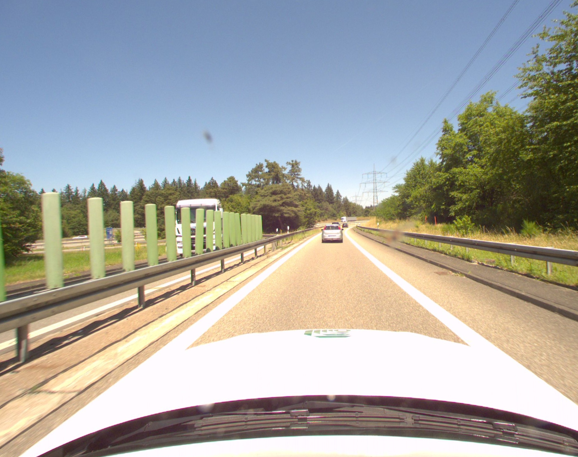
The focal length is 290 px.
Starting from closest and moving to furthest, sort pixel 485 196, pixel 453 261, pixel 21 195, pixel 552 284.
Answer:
pixel 552 284
pixel 453 261
pixel 485 196
pixel 21 195

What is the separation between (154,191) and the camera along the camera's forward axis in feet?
260

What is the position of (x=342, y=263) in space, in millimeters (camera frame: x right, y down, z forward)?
(2031, 1290, 10528)

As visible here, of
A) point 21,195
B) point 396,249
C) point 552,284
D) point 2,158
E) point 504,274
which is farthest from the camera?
point 21,195

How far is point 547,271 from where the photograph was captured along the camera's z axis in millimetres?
6030

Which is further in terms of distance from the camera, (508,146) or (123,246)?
(508,146)

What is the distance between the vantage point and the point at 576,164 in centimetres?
1193

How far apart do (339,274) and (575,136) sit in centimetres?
1402

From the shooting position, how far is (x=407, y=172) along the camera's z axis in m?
43.7

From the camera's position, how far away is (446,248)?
11.7 m

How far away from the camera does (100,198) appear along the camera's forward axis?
4.77 meters

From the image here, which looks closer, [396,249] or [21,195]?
[396,249]

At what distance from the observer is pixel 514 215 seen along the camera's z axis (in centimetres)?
1689

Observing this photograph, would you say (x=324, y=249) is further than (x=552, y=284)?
Yes

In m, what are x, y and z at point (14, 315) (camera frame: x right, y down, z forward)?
(-2.90, 0.91, 3.49)

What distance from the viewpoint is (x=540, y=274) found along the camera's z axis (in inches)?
232

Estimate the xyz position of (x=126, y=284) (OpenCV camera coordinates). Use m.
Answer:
(-2.64, 0.91, 5.13)

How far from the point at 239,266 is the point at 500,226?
19.1 metres

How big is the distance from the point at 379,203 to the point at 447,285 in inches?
2273

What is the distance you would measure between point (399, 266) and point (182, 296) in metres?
6.66

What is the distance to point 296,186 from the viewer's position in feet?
214

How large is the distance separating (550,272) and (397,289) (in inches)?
133

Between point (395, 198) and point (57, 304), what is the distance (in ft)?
150
